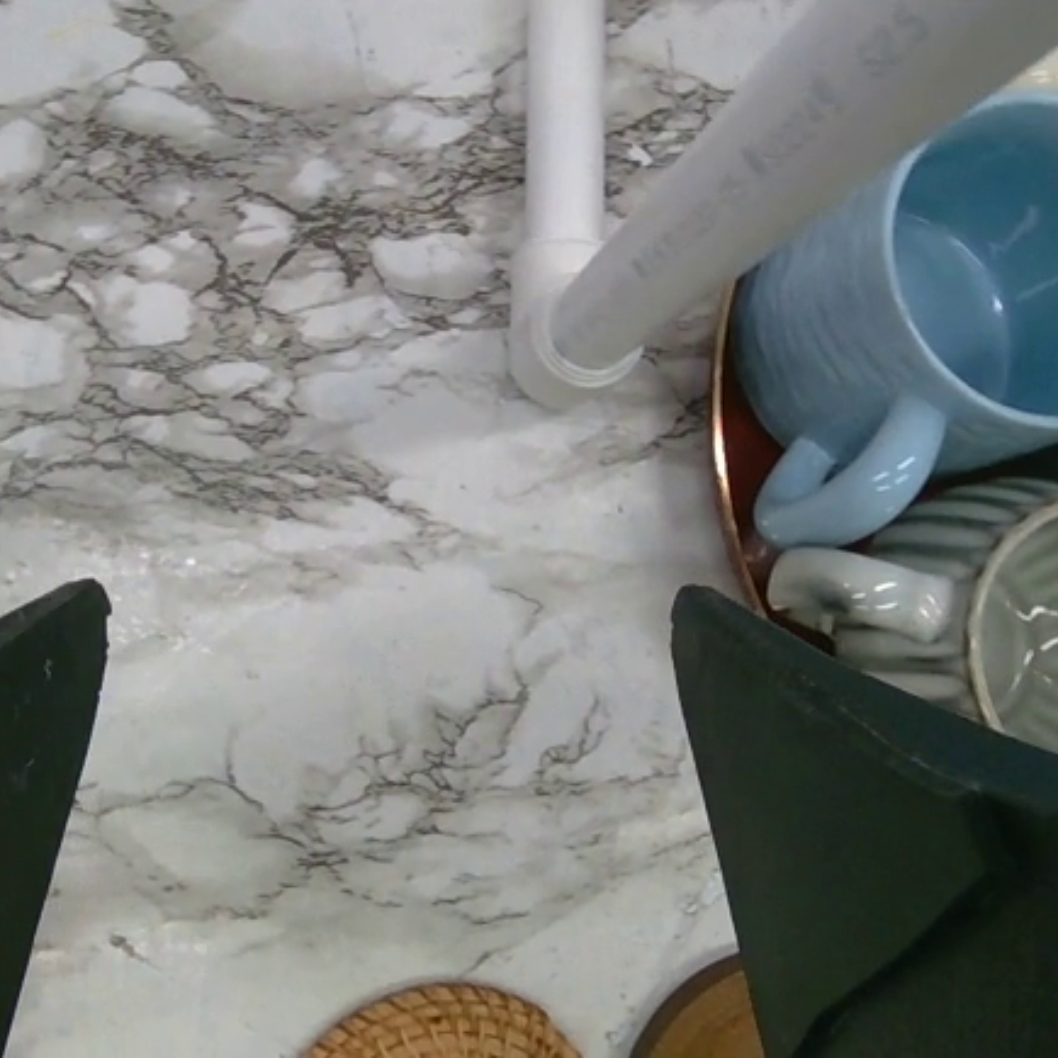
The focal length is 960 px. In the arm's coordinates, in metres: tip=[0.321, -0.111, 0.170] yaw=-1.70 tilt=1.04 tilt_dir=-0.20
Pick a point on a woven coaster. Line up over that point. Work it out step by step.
Woven coaster: at (453, 1020)
Spot straight below the gripper: (354, 622)
Gap right in the image: about 0.031 m
Gap up in the image: about -0.119 m
Image right, in the arm's axes = (cos(yaw), sin(yaw)) = (cos(-1.70), sin(-1.70)) = (-0.129, -0.992)
Image up, in the arm's axes = (-sin(yaw), cos(yaw)) = (0.992, -0.129)
Move = gap right * image right + gap up * image up = 0.031 * (-0.129, -0.992) + (-0.119) * (0.992, -0.129) = (-0.122, -0.015) m
New position = tip + move = (0.321, -0.111) + (-0.122, -0.015) = (0.199, -0.126) m
Distance to move = sqrt((-0.122)^2 + (-0.015)^2) = 0.123 m
Lined up before the move (within 0.02 m)? 0.123 >= 0.02, so no
